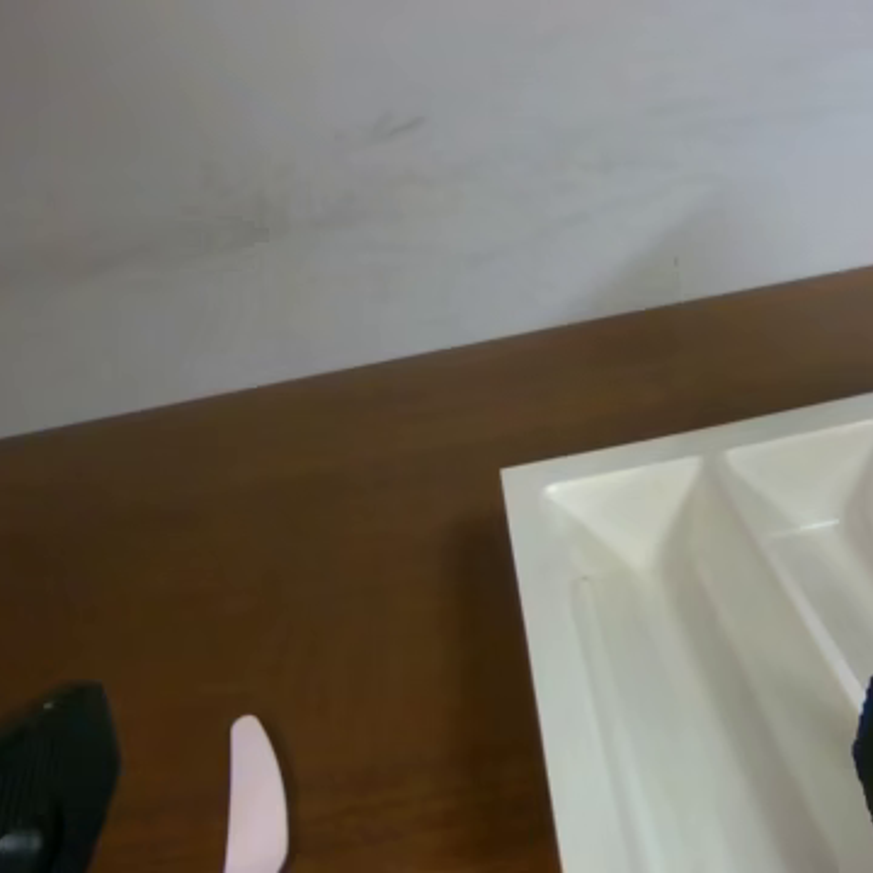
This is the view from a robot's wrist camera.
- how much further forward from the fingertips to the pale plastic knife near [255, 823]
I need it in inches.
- 4.8 inches
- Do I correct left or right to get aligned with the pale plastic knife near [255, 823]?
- Left
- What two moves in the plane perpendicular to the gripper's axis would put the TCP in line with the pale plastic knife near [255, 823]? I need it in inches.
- Left by 3.4 inches, down by 7.0 inches
